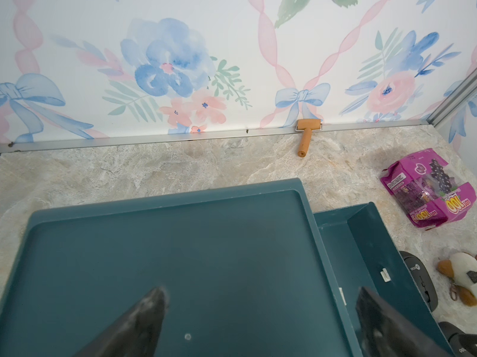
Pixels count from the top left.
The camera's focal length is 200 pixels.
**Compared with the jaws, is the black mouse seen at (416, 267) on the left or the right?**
Going by the photo, right.

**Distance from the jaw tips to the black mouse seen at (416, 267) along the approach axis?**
19 cm or so.

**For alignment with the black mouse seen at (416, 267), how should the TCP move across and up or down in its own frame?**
You'd move 28 cm right and 20 cm down.

